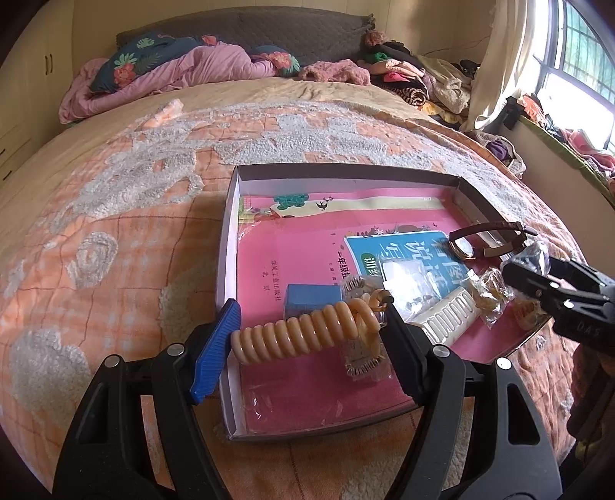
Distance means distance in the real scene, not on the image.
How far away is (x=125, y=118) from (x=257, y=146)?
692 millimetres

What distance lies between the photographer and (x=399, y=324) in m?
0.09

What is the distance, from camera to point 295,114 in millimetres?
494

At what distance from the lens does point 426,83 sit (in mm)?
1179

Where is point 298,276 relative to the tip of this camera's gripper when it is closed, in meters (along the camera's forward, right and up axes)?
(0.047, -0.006, 0.012)

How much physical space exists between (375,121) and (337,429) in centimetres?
65.0

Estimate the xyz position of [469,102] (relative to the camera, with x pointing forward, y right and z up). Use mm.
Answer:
(1129, 1128, 987)

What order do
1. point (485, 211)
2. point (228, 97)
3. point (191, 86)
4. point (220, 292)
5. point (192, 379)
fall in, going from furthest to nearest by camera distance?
point (191, 86)
point (228, 97)
point (485, 211)
point (220, 292)
point (192, 379)

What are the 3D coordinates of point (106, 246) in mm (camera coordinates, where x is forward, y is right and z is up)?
(174, -199, -1)

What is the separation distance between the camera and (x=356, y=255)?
0.20 m

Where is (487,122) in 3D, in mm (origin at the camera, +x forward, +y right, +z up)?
(1125, 1259, 860)

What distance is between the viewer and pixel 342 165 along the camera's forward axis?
246 mm

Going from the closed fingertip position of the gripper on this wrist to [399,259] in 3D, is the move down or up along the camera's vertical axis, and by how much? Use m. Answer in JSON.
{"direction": "up", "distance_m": 0.023}

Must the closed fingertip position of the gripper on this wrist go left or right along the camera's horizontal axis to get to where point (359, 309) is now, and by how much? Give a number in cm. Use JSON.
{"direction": "right", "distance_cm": 2.3}

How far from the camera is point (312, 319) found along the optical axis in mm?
99

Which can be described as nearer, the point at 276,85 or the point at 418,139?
the point at 418,139

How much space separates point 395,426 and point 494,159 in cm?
69.8

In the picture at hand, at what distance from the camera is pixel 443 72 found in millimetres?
1151

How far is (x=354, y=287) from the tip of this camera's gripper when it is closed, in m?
0.04

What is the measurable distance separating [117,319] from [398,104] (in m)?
1.09

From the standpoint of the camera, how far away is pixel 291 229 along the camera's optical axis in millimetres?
216

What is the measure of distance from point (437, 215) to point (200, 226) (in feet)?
0.87

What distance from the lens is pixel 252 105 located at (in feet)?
1.78

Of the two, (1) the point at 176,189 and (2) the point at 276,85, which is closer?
(1) the point at 176,189

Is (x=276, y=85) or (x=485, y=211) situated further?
(x=276, y=85)

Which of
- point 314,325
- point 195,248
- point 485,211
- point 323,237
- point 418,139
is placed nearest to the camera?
point 314,325

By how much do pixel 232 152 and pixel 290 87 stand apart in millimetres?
752
